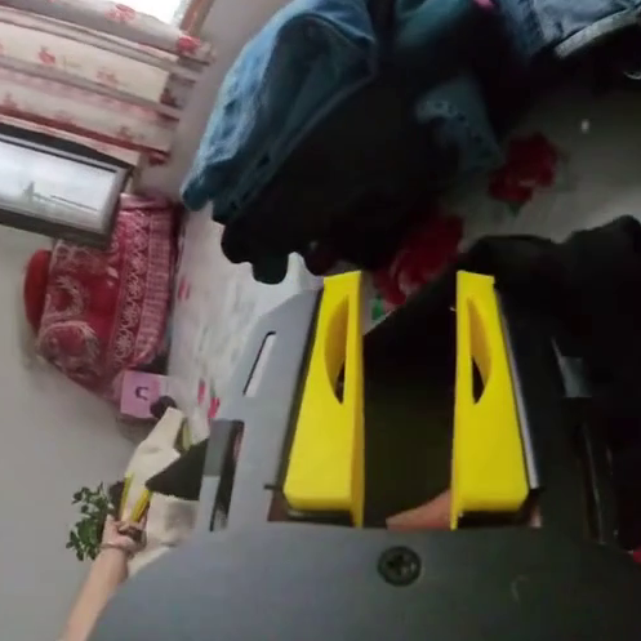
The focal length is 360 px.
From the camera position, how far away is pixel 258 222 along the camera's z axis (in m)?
0.390

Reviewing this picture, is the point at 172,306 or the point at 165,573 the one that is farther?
the point at 172,306

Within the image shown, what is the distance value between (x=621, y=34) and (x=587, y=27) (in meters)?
0.022

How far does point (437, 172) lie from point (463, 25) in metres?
0.115

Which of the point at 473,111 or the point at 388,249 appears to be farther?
the point at 388,249

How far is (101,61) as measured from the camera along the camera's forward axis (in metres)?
1.085

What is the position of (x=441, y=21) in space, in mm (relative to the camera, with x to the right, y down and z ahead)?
(77, -210, 191)

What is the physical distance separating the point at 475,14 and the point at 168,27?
1525mm

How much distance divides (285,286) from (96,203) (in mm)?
1539

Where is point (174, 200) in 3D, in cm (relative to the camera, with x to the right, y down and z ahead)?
(-79.5, -61.4, 181.8)

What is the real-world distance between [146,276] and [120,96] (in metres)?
0.805

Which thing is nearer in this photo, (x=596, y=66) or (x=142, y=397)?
(x=596, y=66)

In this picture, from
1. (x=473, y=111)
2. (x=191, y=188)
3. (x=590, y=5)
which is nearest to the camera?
(x=590, y=5)

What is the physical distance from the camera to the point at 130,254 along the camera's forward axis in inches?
64.35

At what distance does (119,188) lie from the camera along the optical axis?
5.579 ft

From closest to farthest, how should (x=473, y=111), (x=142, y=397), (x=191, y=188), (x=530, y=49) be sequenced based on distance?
(x=530, y=49), (x=473, y=111), (x=191, y=188), (x=142, y=397)

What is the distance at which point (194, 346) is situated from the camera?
1.200 m

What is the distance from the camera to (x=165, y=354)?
5.178 feet

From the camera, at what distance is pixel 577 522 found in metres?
0.050

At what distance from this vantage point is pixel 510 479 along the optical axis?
0.193 feet

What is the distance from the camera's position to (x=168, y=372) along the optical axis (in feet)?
5.157

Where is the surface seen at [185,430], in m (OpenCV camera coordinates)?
(-0.435, 0.345, 1.106)
